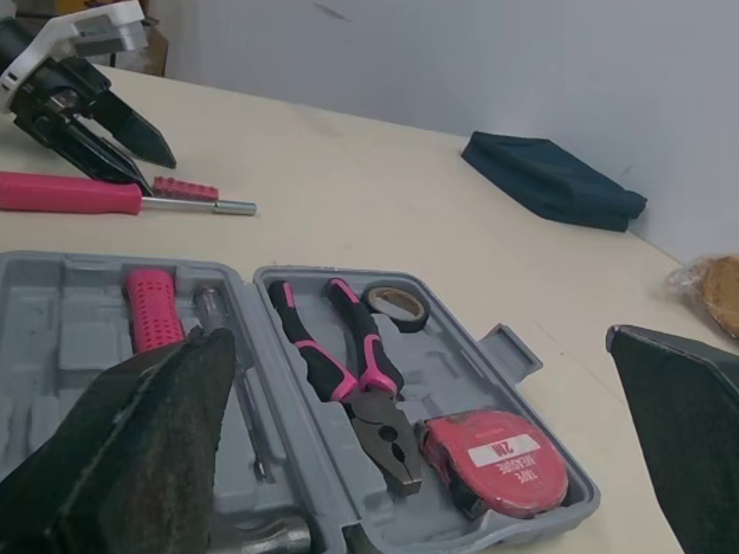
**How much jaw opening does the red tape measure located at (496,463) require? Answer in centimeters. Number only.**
6.2

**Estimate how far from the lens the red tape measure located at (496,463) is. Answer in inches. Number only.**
9.4

